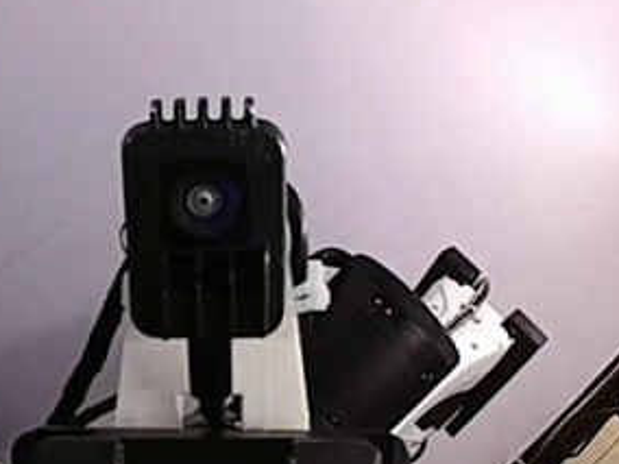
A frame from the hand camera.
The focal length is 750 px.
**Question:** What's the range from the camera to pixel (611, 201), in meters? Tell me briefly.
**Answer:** The z-distance from the camera to pixel (611, 201) is 0.759 m.

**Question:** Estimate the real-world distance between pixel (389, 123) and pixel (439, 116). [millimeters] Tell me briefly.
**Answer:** The estimated distance from pixel (439, 116) to pixel (389, 123) is 52 mm.

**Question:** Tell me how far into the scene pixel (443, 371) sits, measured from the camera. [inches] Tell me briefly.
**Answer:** Pixel (443, 371) sits 10.3 in from the camera.

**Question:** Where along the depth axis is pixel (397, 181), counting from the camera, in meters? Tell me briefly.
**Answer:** The estimated depth of pixel (397, 181) from the camera is 0.740 m.

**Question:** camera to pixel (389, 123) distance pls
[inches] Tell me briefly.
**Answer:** From the lens, pixel (389, 123) is about 28.9 in away.

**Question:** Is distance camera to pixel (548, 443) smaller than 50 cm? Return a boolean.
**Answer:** false

